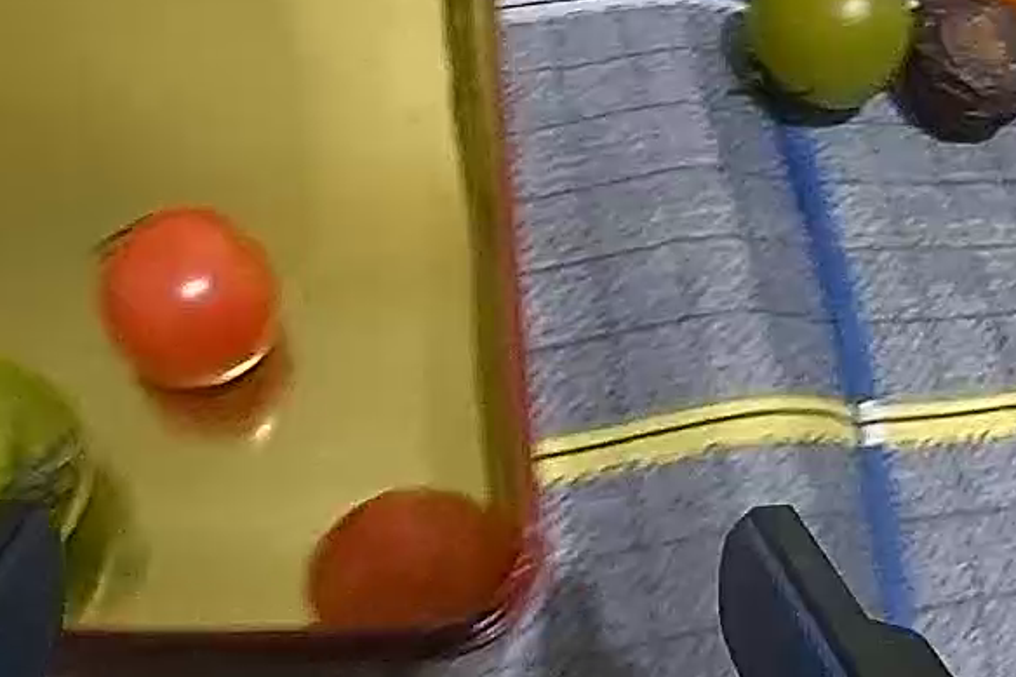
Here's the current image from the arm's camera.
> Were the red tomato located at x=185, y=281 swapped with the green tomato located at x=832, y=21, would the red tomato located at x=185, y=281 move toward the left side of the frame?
no
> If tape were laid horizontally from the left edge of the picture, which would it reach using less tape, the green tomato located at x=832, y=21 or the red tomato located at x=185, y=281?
the red tomato
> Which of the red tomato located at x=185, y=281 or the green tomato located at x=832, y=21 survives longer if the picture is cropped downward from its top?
the red tomato
